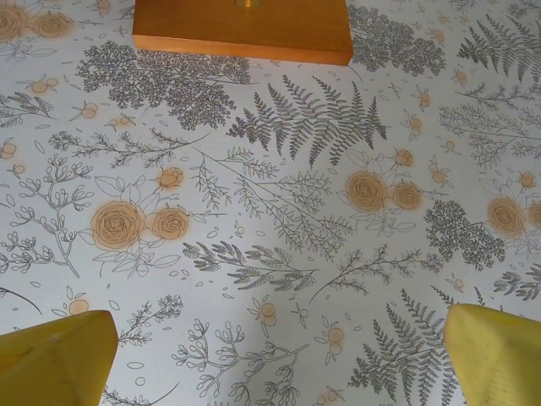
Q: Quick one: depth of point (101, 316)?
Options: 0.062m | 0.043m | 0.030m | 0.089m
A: 0.089m
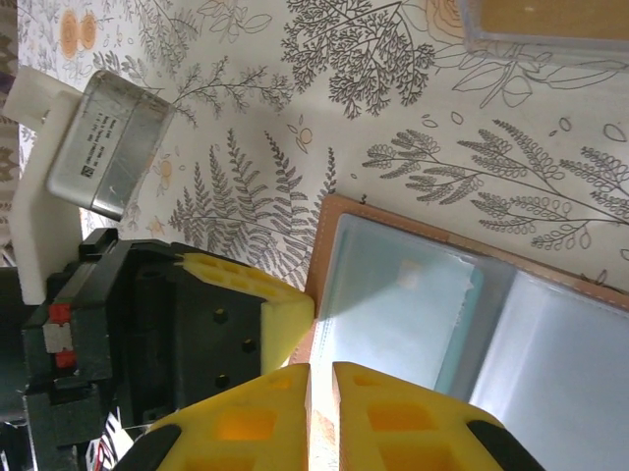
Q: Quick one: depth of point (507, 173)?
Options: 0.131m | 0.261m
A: 0.131m
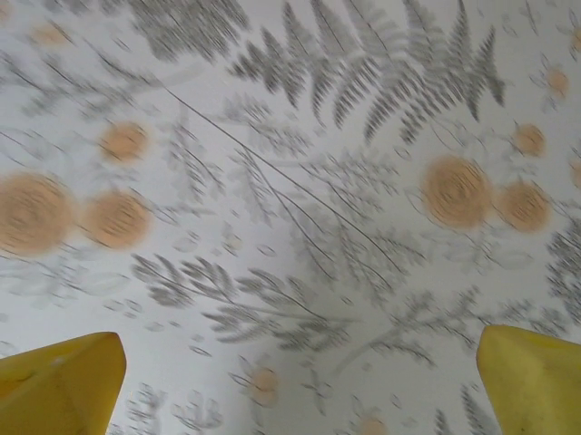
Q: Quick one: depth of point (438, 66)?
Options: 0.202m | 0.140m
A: 0.202m
